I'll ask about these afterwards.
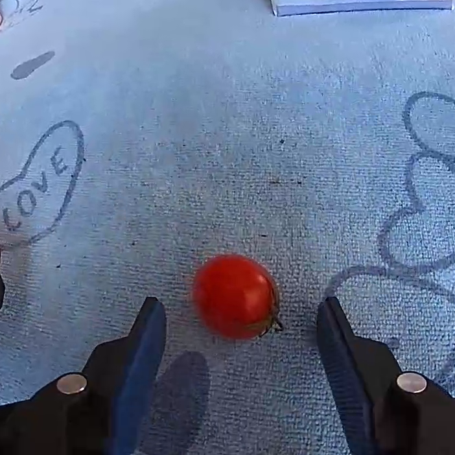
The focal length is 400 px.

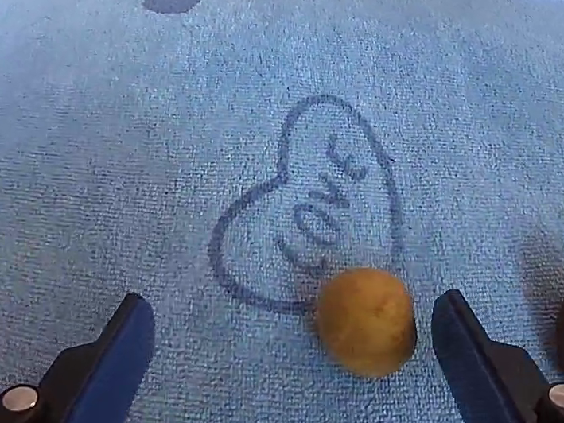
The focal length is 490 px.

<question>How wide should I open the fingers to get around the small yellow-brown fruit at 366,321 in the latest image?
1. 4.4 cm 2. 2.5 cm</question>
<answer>2</answer>
